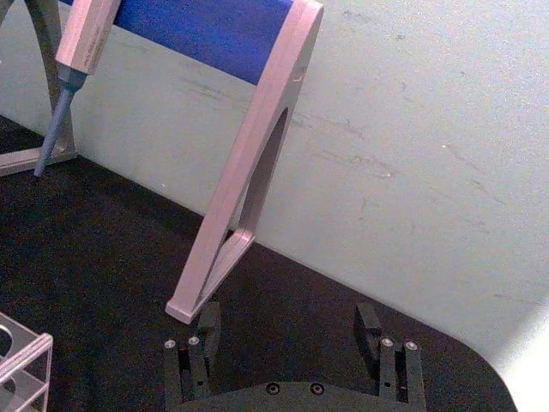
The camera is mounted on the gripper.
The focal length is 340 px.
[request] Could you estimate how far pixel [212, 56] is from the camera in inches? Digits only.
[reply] 10.5
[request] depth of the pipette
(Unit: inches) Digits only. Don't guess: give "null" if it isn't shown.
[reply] 10.1
